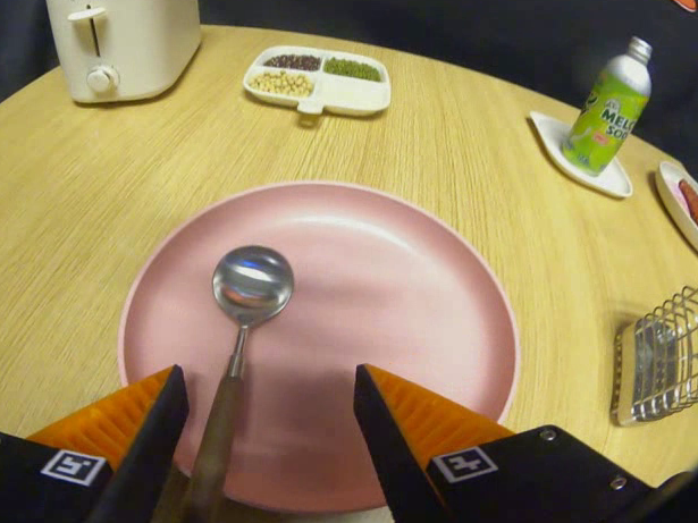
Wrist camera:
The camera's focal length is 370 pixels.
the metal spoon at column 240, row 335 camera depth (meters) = 0.18
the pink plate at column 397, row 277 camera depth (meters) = 0.23
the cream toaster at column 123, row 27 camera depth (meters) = 0.22
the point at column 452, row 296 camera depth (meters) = 0.22
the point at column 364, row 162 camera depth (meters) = 0.31
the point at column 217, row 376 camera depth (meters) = 0.17
